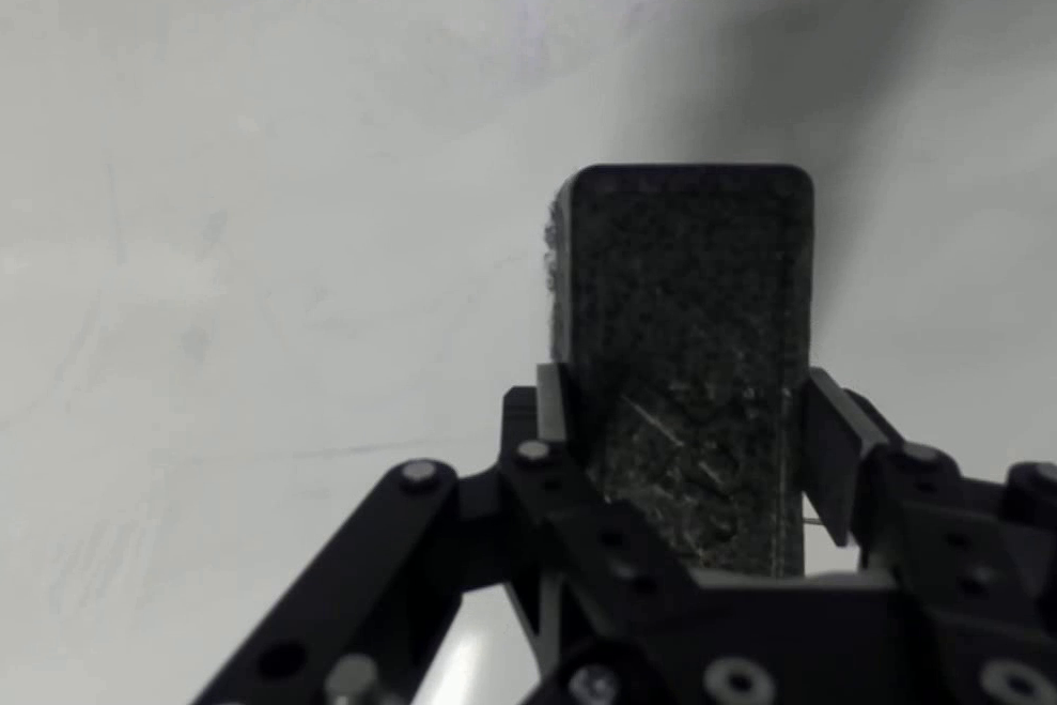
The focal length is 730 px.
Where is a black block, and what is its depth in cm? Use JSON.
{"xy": [689, 265], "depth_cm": 15.3}
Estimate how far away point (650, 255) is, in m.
0.153
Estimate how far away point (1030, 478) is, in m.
0.117
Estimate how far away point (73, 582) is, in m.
0.261
